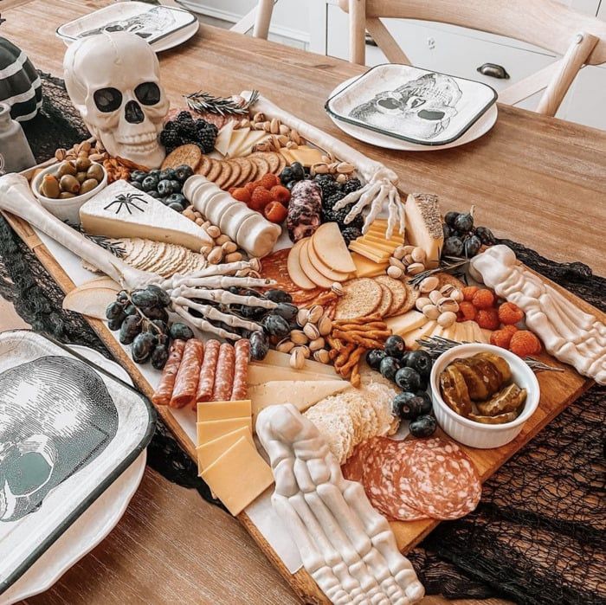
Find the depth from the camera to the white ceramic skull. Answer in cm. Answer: around 111.5 cm
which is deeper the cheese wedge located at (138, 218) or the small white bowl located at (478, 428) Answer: the cheese wedge
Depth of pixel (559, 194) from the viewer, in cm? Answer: around 109.6 cm
